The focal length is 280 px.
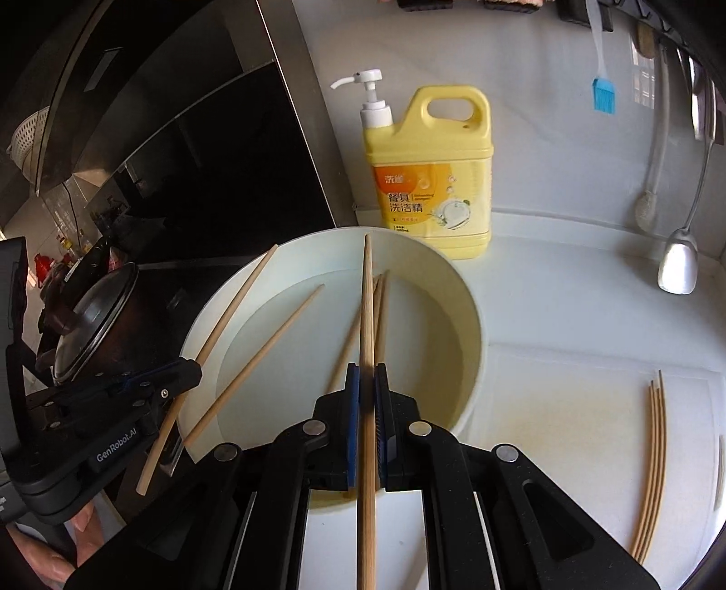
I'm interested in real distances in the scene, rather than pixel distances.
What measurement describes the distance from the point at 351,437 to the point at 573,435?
0.217m

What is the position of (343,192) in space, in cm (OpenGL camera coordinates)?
(-3.2, 17.0, -38.3)

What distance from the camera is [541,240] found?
34.7 cm

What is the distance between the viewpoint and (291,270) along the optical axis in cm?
34.3

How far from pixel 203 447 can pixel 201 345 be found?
119mm

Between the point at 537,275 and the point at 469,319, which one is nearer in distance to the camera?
the point at 469,319

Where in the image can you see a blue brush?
(605, 95)

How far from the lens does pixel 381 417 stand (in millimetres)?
86

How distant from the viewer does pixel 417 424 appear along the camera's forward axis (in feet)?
0.262

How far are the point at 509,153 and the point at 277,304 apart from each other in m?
0.358

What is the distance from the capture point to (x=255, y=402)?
25.4 centimetres

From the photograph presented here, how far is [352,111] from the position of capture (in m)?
0.306

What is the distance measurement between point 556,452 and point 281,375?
26.9 centimetres

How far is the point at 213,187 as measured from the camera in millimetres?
364

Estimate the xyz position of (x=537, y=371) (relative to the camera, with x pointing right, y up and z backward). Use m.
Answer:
(0.161, -0.058, -0.222)

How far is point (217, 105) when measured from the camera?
0.249 meters

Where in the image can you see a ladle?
[679, 267]

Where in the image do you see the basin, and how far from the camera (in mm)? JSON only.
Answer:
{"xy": [468, 327], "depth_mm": 227}

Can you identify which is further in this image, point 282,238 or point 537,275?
point 282,238

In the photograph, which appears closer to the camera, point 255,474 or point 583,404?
point 255,474
